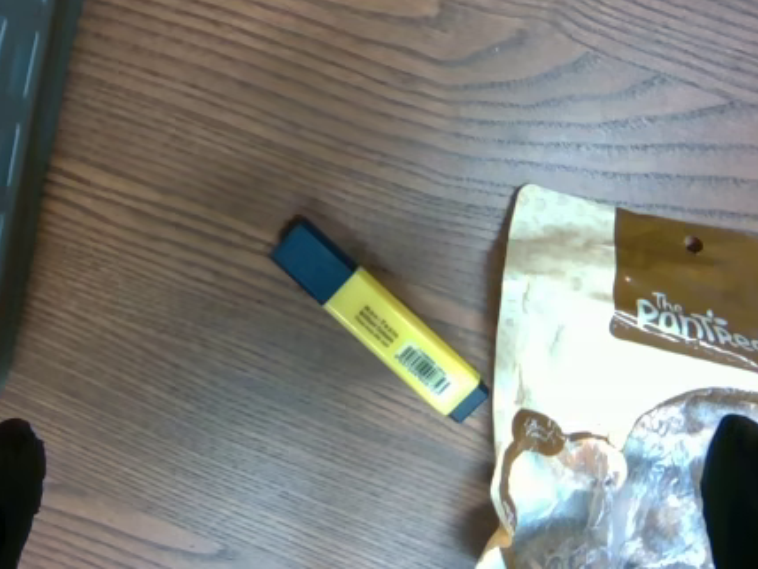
Operator: Does the crinkled tan pouch fall inside the right half of the frame?
Robot: yes
Operator: With the camera turning leftward, would whatever is at the centre of the current view leave the shot earlier or later than the crinkled tan pouch?
Robot: later
